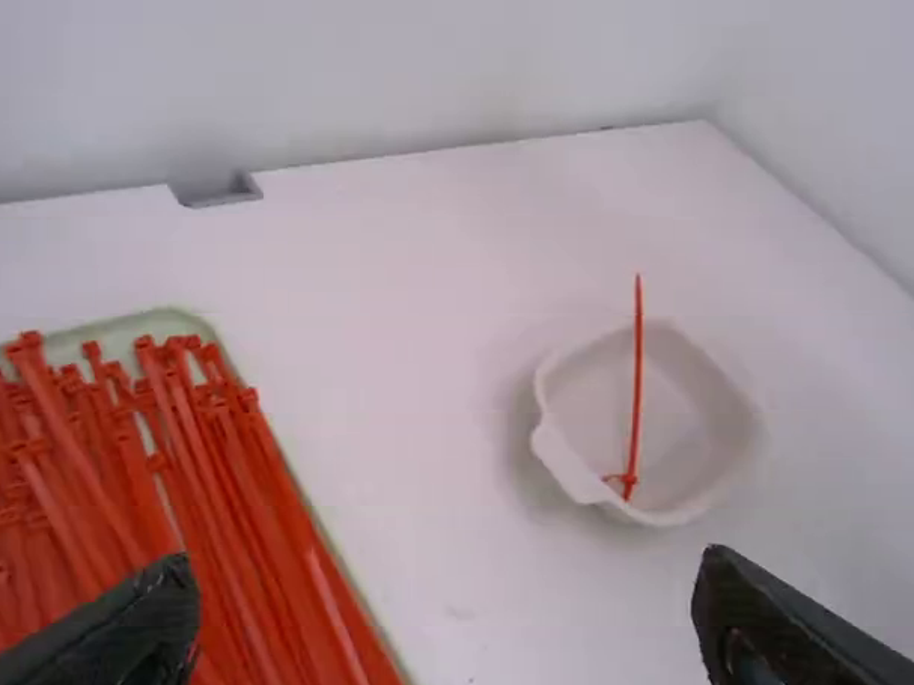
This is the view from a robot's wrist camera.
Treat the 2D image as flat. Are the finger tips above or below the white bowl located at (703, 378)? below
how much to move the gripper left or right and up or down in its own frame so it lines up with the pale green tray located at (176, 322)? left 17.2 centimeters / down 6.7 centimeters
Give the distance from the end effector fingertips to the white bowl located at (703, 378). around 44.9 centimeters
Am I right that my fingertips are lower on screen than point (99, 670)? no
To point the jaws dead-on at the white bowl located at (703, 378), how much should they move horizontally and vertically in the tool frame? right 21.5 centimeters / down 15.1 centimeters
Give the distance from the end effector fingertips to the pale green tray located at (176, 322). around 33.4 centimeters
